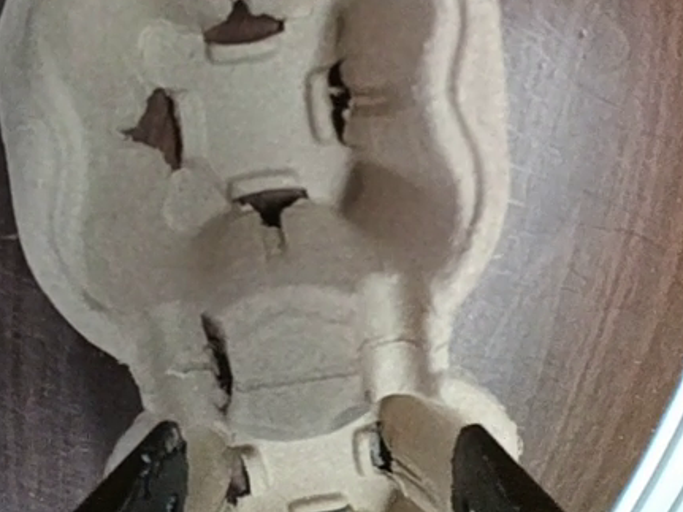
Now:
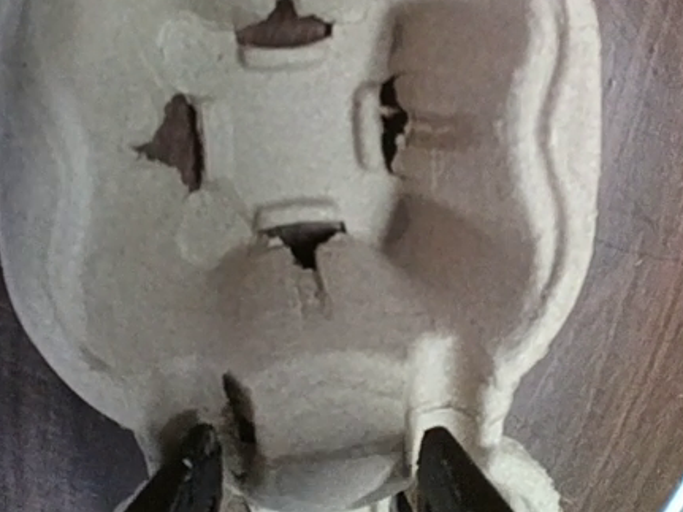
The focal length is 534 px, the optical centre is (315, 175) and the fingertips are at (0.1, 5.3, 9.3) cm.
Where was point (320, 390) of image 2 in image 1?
[281, 319]
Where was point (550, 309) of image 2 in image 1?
[476, 243]
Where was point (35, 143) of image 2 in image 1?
[41, 126]
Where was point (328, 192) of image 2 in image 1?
[290, 163]
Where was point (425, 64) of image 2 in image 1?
[361, 47]
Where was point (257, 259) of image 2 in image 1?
[231, 223]
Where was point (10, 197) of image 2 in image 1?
[22, 170]
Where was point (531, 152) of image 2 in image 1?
[444, 109]
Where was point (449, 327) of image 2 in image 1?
[394, 267]
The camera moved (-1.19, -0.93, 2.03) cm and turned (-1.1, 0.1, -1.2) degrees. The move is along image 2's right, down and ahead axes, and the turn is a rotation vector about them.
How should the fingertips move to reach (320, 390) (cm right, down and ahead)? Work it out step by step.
Same point in image 1: (281, 319)
Lens distortion: too large to triangulate
Depth by eye ≈ 9.0 cm
Right of the camera ≈ 0.1 cm
Down from the camera ≈ 3.8 cm
From the fingertips = (right, down, depth) − fingertips = (0.1, 3.8, 9.0) − (0.1, 5.3, 9.3) = (0.0, -1.5, -0.3) cm
If I closed now, would that point be between the fingertips? maybe
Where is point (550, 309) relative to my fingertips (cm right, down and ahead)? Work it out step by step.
Same point in image 1: (476, 243)
Lens distortion: too large to triangulate
Depth by eye ≈ 8.9 cm
Right of the camera ≈ 4.3 cm
Down from the camera ≈ 2.4 cm
From the fingertips = (right, down, depth) − fingertips = (4.3, 2.4, 8.9) − (0.1, 5.3, 9.3) = (4.2, -2.9, -0.4) cm
If I closed now, would that point be between the fingertips? no
